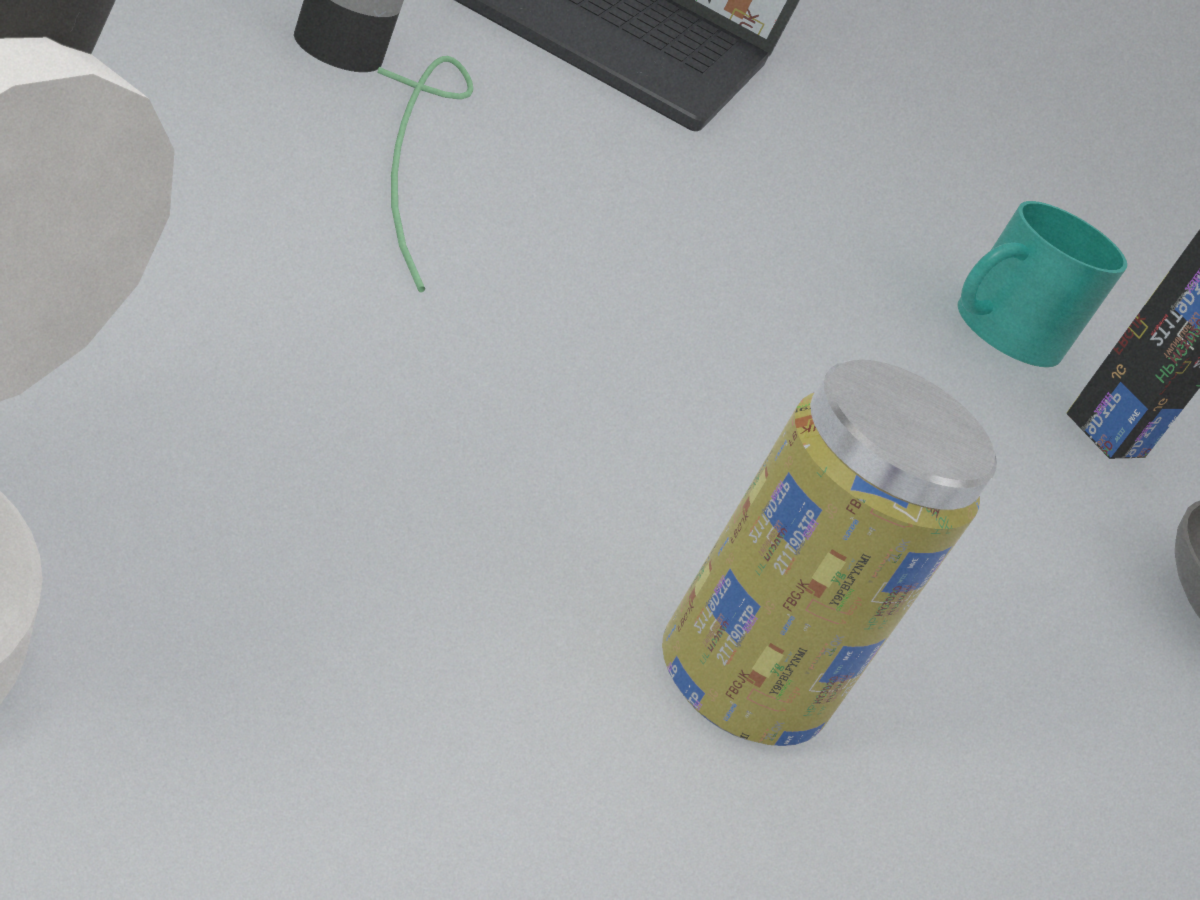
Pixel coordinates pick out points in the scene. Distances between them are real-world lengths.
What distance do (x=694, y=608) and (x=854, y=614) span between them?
0.240 feet

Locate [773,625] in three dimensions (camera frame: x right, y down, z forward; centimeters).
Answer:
(6.8, 6.9, 59.5)

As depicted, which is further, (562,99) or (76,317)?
(562,99)

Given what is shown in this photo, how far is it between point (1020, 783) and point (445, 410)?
319 mm

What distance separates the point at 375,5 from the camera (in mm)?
950

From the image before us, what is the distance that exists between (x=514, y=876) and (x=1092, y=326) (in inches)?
29.97

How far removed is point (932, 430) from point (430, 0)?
0.679 m

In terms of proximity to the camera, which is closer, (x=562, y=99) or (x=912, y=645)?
(x=912, y=645)

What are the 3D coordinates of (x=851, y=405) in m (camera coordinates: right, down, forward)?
(0.094, -0.017, 0.567)

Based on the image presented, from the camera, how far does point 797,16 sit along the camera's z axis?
1.440 meters

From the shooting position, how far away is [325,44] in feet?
3.159

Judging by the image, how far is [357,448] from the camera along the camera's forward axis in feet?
2.242

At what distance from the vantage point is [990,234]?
1198mm

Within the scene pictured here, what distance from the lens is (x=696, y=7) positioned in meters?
1.292

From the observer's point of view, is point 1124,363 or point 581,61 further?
point 581,61

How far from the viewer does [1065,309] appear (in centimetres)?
101.1

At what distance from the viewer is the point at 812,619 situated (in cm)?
58.8
